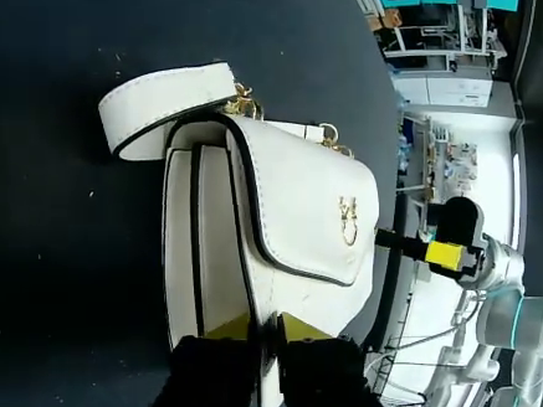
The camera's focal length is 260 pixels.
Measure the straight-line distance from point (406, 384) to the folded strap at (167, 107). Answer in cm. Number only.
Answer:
537.3
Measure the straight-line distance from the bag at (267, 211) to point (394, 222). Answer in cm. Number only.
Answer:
104.8
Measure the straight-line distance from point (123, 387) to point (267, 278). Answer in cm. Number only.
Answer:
9.7
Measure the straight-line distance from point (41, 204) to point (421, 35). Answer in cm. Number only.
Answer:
389.9
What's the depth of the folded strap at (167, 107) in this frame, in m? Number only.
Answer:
0.083
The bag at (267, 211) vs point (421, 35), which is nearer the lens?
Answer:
bag at (267, 211)
